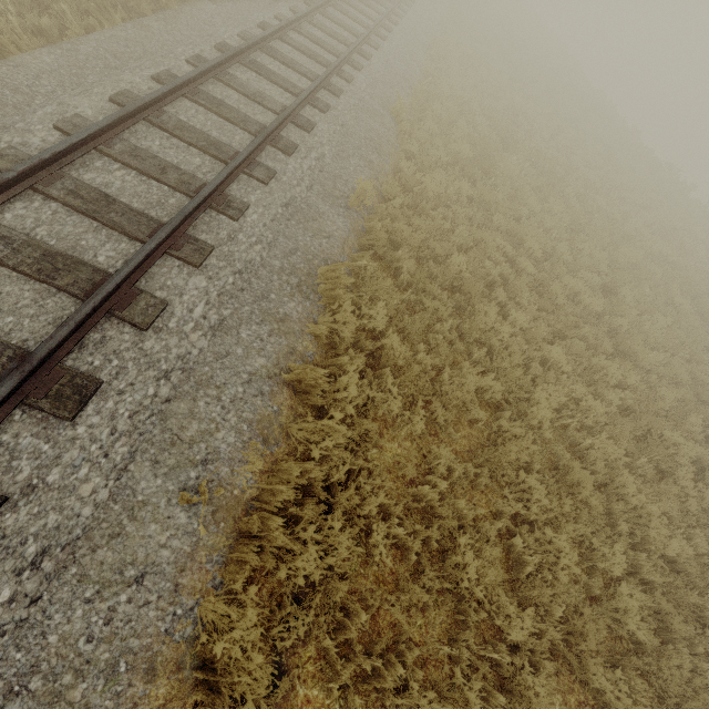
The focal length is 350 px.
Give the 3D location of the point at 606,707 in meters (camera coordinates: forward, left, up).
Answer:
(4.25, -3.02, -4.23)

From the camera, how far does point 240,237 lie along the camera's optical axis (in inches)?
194

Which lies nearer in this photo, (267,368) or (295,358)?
(267,368)

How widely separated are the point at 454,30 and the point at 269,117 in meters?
16.7

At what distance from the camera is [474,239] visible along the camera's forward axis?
8.27m

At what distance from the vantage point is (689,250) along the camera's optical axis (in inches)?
540

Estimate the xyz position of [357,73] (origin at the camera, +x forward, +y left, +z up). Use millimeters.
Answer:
(9461, -74, 7495)

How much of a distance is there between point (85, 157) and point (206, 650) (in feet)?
18.7

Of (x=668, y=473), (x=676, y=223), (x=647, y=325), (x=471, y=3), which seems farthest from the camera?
(x=471, y=3)

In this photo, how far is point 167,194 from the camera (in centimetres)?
479

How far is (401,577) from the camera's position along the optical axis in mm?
4156

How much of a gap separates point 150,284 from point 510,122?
578 inches

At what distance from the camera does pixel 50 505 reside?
2768mm

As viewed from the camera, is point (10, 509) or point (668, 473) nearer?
point (10, 509)

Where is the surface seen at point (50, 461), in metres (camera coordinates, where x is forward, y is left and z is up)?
(2.88, 2.47, -0.87)

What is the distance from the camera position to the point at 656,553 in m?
5.54

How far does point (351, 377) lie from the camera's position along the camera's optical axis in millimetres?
4691

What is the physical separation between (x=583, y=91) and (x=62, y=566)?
31.8m

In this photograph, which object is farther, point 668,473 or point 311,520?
point 668,473

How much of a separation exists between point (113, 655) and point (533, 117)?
2117cm

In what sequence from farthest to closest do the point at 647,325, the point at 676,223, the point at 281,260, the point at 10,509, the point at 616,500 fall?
the point at 676,223
the point at 647,325
the point at 616,500
the point at 281,260
the point at 10,509

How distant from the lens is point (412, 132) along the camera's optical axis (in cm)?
988
